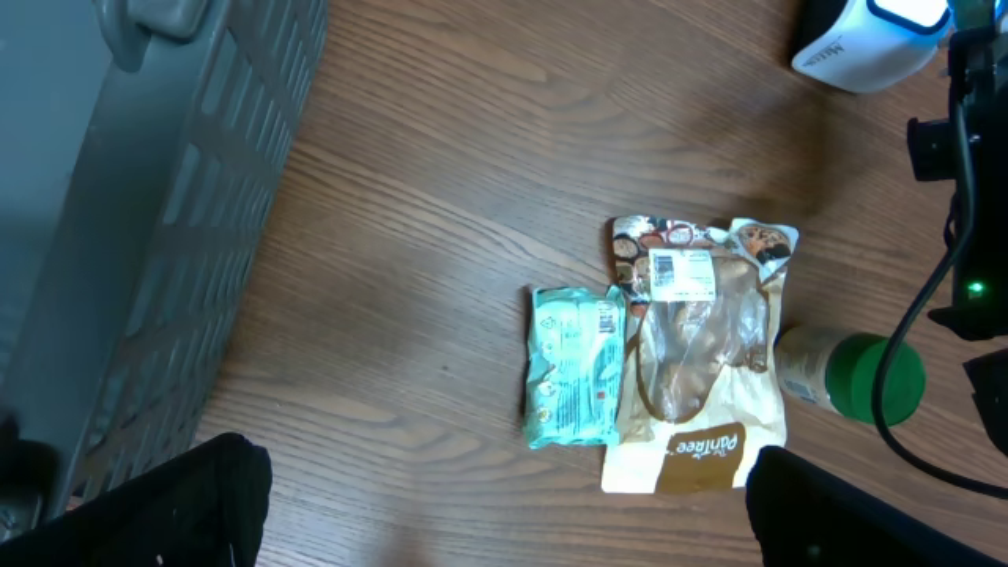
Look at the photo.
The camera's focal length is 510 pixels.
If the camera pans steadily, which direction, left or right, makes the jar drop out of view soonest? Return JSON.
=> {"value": "left"}
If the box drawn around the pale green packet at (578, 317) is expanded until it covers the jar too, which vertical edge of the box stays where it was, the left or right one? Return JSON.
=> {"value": "left"}
